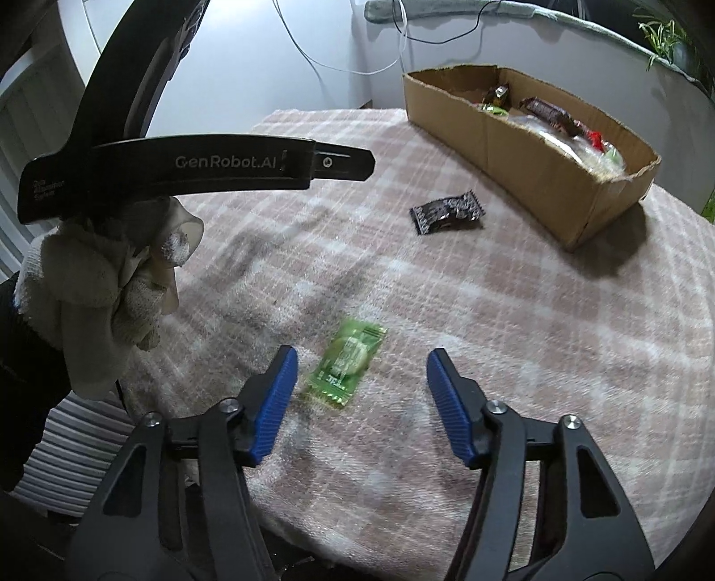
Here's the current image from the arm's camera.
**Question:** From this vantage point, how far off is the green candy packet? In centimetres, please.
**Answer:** About 13.9 centimeters.

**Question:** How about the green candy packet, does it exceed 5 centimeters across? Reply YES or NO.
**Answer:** NO.

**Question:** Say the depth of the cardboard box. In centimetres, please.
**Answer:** About 13.4 centimeters.

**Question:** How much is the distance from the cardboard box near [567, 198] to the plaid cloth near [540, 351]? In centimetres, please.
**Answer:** About 9.9 centimeters.

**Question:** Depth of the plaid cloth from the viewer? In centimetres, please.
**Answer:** About 12.3 centimeters.

